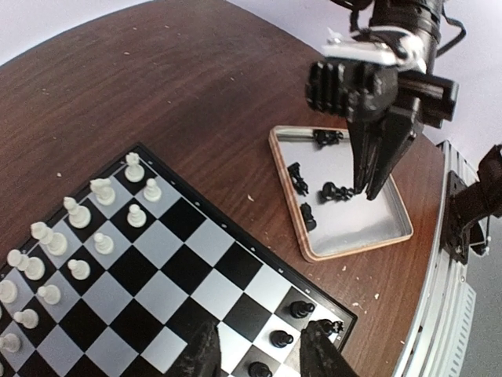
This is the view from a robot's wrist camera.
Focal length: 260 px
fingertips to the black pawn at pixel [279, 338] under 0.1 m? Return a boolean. false
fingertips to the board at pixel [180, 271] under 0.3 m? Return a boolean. true
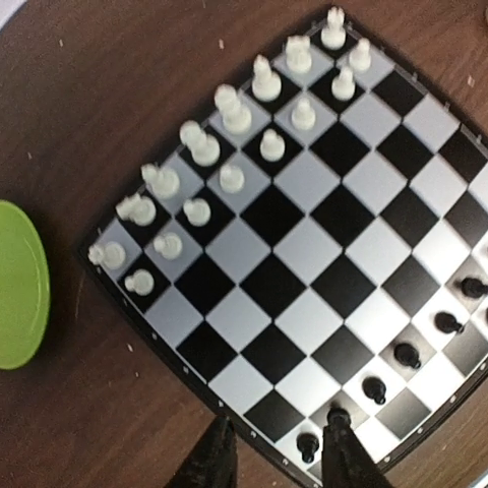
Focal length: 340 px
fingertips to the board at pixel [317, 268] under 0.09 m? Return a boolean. false
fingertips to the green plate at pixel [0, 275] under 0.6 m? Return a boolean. true
